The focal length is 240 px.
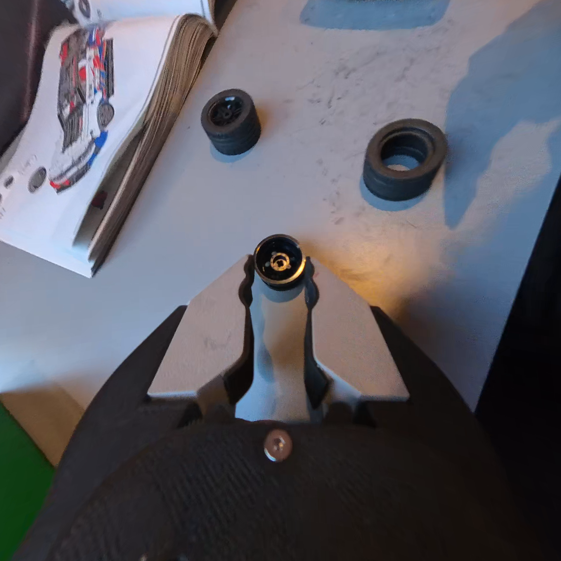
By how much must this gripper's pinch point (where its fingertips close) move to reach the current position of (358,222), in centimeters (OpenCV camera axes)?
(5.1, -2.3, 0.2)

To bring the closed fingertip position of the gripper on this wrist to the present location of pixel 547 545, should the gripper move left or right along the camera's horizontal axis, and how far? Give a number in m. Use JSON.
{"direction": "right", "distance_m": 0.130}

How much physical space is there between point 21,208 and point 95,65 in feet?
0.516

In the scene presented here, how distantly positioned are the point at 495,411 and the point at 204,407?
139 millimetres

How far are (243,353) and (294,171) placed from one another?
0.148 m

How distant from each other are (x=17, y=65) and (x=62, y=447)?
0.392 metres

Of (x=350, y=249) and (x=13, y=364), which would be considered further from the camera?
(x=13, y=364)

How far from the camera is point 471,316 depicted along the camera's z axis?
0.125m

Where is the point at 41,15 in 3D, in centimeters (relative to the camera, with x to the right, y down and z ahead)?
(-26.3, -29.2, 25.9)

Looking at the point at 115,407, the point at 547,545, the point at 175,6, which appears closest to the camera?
the point at 115,407

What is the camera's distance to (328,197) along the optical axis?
0.539 ft

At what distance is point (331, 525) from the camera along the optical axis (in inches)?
1.57

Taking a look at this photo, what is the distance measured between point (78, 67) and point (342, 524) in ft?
1.288

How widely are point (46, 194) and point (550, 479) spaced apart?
1.321 feet

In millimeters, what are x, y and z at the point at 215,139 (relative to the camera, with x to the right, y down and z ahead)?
(-50, -108, 181)

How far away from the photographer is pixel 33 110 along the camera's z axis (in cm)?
26.6

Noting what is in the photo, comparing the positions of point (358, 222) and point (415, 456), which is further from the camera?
point (358, 222)

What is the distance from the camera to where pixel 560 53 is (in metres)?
0.150

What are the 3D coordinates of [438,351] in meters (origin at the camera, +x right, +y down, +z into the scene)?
(0.084, 0.038, 0.125)

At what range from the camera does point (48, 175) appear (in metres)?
0.231

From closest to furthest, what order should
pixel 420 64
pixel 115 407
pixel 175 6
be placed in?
1. pixel 115 407
2. pixel 420 64
3. pixel 175 6

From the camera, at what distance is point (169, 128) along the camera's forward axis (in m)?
0.220

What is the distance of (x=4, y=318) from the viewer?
21.0 centimetres

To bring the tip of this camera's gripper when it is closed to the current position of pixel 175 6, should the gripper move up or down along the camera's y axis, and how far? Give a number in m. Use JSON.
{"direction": "up", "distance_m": 0.254}

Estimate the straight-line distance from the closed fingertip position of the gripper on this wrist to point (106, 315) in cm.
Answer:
14.6

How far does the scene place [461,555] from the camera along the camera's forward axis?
3.7 centimetres
